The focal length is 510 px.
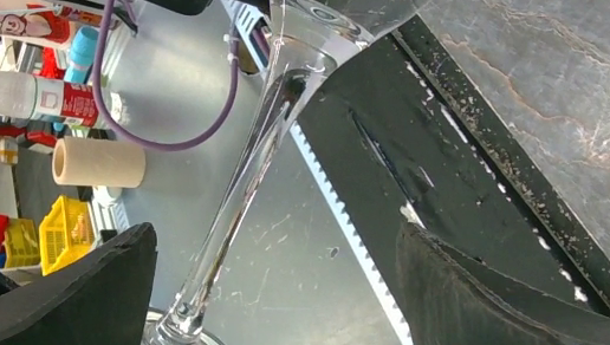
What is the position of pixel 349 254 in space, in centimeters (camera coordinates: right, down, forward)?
(3.5, 6.6, 41.2)

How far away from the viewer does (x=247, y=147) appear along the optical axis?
136 millimetres

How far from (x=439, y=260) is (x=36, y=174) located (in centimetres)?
431.7

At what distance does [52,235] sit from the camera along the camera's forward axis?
2.905 m

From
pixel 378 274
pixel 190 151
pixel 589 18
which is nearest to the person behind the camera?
pixel 589 18

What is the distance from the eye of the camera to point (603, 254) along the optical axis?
0.283 meters

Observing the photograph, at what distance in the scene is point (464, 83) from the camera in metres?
0.352

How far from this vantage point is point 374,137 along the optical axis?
1.319 feet

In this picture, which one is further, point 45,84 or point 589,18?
point 45,84

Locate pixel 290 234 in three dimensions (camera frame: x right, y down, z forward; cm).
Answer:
(-1.4, 5.7, 46.5)

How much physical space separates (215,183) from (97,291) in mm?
466

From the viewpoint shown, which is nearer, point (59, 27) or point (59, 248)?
point (59, 27)

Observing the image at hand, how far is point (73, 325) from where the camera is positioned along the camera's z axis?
0.088 meters

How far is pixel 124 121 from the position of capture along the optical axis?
76.6cm

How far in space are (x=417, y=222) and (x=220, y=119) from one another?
261mm

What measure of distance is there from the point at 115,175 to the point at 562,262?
21.58 inches

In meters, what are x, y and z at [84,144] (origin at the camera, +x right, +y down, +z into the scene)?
(-0.283, -0.035, 0.640)

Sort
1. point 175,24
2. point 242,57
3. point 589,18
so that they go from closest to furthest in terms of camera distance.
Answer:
1. point 589,18
2. point 242,57
3. point 175,24

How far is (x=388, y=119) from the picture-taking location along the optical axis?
15.47 inches

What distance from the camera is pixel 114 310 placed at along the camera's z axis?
4.26 inches

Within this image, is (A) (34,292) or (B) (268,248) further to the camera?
(B) (268,248)

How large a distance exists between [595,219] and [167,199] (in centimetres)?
48.9

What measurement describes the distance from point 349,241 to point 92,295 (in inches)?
12.89
